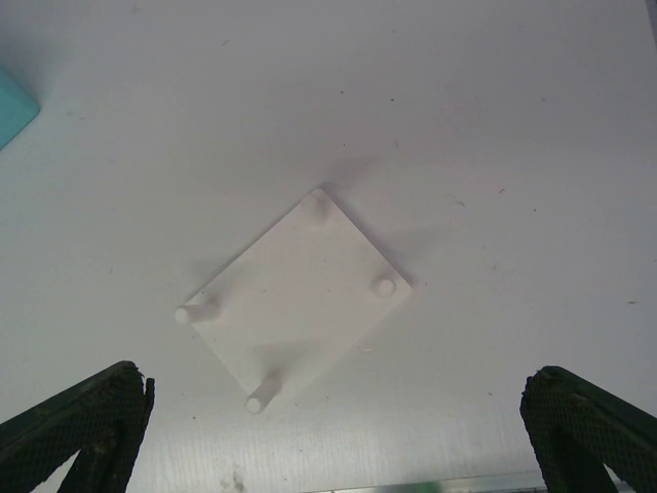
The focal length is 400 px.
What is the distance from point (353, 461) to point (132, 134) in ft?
1.15

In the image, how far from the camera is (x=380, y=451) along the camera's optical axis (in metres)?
0.33

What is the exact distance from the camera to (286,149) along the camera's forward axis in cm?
36.3

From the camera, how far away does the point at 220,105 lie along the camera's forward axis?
1.223ft

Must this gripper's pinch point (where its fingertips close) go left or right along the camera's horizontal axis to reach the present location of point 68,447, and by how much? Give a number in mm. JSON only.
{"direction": "left", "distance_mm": 46}

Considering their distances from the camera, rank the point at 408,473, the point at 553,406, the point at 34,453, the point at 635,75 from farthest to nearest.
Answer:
the point at 635,75, the point at 408,473, the point at 553,406, the point at 34,453

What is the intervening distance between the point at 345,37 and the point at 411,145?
0.12 meters

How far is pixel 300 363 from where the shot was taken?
0.33 metres

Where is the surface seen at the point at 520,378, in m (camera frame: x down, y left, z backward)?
(0.107, -0.157, -0.328)

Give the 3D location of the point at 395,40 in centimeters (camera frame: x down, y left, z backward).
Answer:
(-19.4, -6.1, -37.3)

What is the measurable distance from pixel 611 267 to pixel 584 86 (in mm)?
163

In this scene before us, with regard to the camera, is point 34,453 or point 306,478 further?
point 306,478

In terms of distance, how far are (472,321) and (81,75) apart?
0.43m

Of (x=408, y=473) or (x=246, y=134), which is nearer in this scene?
(x=408, y=473)

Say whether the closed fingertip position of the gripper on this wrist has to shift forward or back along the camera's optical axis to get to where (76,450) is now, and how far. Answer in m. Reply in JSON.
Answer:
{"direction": "back", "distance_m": 0.024}

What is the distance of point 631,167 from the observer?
345mm

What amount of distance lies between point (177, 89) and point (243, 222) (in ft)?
0.48

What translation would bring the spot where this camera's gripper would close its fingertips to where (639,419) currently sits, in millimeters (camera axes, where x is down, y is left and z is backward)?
(-5, -49, 32)

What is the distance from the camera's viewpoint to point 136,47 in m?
0.39

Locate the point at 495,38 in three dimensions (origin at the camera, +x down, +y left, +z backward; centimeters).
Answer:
(-19.4, -15.3, -36.8)

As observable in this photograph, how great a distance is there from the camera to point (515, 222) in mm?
344

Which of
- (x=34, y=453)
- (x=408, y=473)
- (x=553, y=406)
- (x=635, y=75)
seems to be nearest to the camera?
(x=34, y=453)

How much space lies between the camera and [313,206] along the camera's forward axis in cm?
34.6

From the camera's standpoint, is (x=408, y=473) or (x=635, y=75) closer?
(x=408, y=473)

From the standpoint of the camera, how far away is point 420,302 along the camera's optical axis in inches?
13.36

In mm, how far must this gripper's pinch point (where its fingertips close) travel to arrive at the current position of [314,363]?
244

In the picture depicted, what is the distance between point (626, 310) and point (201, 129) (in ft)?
1.32
